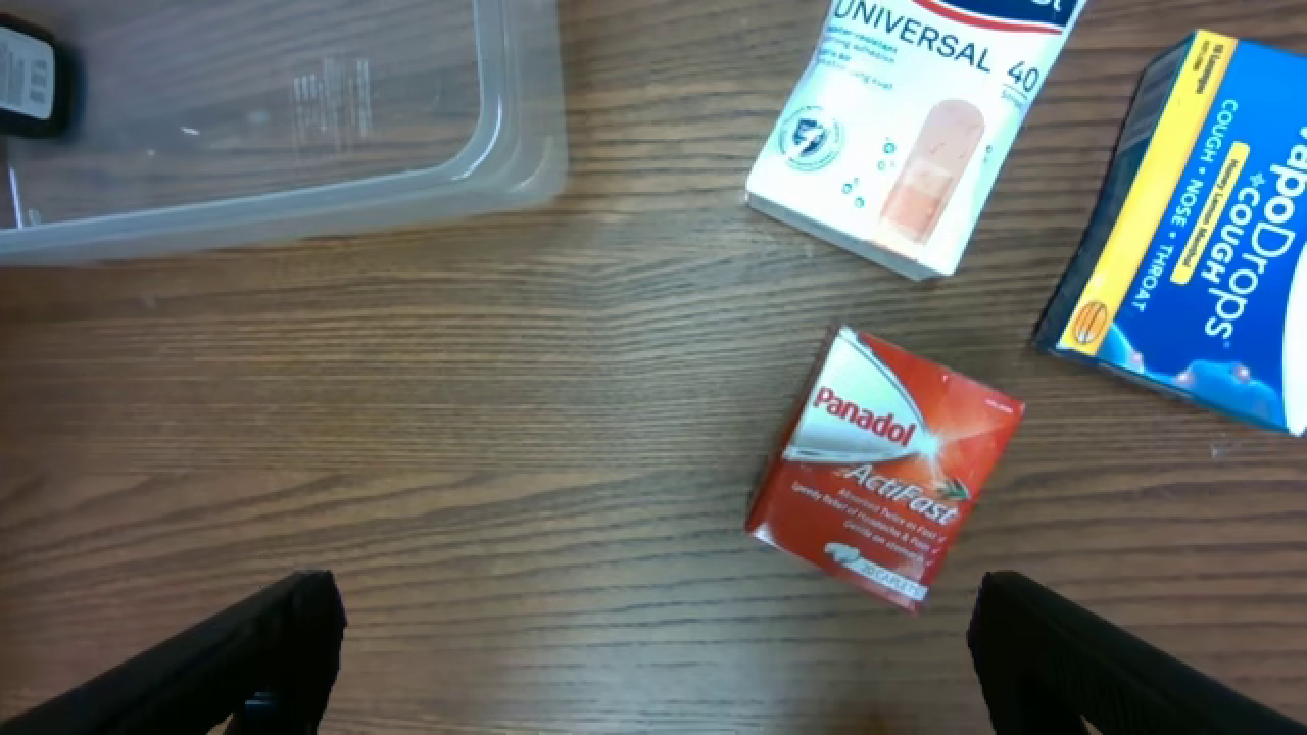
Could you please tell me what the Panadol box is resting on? A brown wooden surface
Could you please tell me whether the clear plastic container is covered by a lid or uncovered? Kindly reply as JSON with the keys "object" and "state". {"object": "clear plastic container", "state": "uncovered"}
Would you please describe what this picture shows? A gripper's two black fingers are seen above a wooden surface holding a red Panadol ActiFast box, a white box of plasters, a blue VapoDrops box and a clear plastic container with a black item inside.
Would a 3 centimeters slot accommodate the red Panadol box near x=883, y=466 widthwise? no
